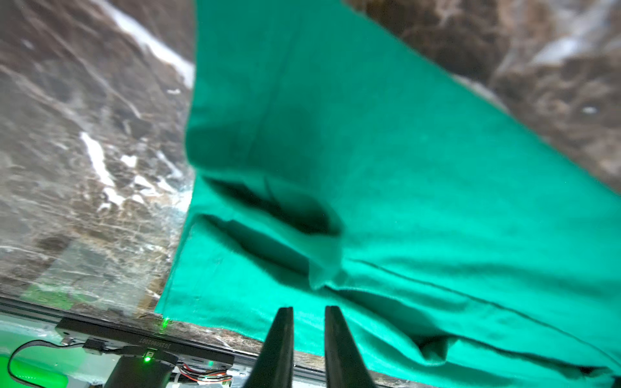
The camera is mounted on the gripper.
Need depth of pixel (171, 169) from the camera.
94 millimeters, roughly.

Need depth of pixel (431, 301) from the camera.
137 millimeters, roughly.

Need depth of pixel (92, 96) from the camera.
75 millimeters, roughly.

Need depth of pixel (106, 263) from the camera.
155 millimeters, roughly.

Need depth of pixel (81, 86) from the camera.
73 millimeters, roughly.

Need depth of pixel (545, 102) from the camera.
66 millimeters, roughly.

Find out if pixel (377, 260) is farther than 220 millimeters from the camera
no

